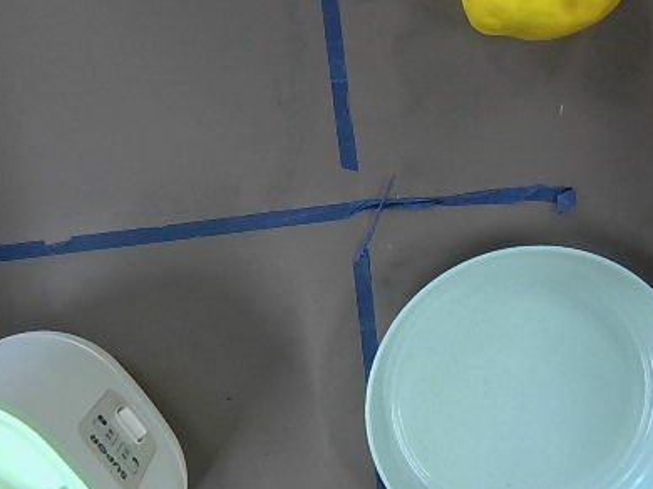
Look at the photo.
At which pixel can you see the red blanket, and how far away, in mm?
Not in view.
